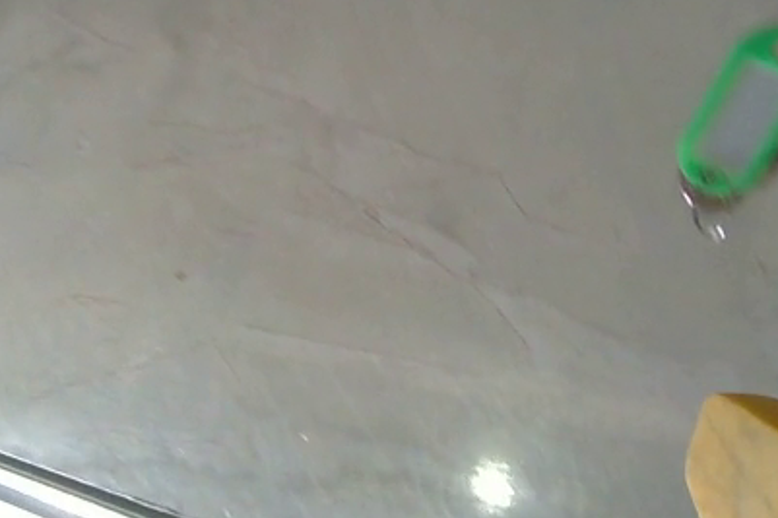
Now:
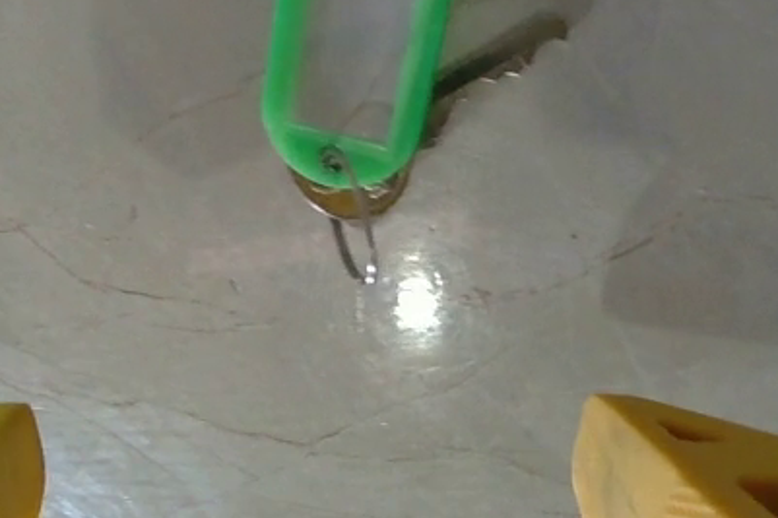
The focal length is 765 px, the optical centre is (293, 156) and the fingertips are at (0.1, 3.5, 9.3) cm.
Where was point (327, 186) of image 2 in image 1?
[698, 190]
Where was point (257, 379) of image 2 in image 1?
[609, 291]
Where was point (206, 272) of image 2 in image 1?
[604, 223]
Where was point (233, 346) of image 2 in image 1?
[602, 269]
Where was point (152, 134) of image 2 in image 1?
[605, 144]
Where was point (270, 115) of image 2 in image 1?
[682, 147]
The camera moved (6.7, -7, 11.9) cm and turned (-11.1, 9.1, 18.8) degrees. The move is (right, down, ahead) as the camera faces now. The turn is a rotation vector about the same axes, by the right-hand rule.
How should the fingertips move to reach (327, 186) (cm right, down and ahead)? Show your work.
Match in image 1: (698, 190)
Lens distortion: small
With the camera's turn undone = (698, 190) rotated by (11.1, -9.1, -18.8) degrees = (529, -63)
Shift in y = -63 - 186 = -249 px
Pixels from centre = -63 - 156 = -219 px
Depth = (focal length · move down - pixels from centre · move ahead) / shift = (765 · (-7) - (-219) · 11.9) / (-249) = (-5355 - (-2606.1)) / (-249) = -2748.9 / (-249) = 11.0 cm
Right of the camera = (x - centre x) · depth / focal length = (327 - 293) · 11.0 / 765 = 0.5 cm
Down from the camera = (y - centre y) · depth / focal length = (186 - 156) · 11.0 / 765 = 0.4 cm
Offset = (right, down, depth) - fingertips = (0.5, 0.4, 11.0) - (0.1, 3.5, 9.3) = (0.4, -3.1, 1.7) cm
If I closed now, would that point be between the fingertips? no
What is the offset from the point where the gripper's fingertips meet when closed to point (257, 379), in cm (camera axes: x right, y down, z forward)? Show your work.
Match in image 1: (609, 291)
Lens distortion: small
With the camera's turn undone = (609, 291) rotated by (11.1, -9.1, -18.8) degrees = (477, 57)
Shift in y = 57 - 379 = -322 px
Pixels from centre = 57 - 156 = -99 px
Depth = (focal length · move down - pixels from centre · move ahead) / shift = (765 · (-7) - (-99) · 11.9) / (-322) = (-5355 - (-1178.1)) / (-322) = -4176.9 / (-322) = 13.0 cm
Right of the camera = (x - centre x) · depth / focal length = (257 - 293) · 13.0 / 765 = -0.6 cm
Down from the camera = (y - centre y) · depth / focal length = (379 - 156) · 13.0 / 765 = 3.8 cm
Offset = (right, down, depth) - fingertips = (-0.6, 3.8, 13.0) - (0.1, 3.5, 9.3) = (-0.7, 0.3, 3.7) cm
If I closed now, would that point be between the fingertips? no
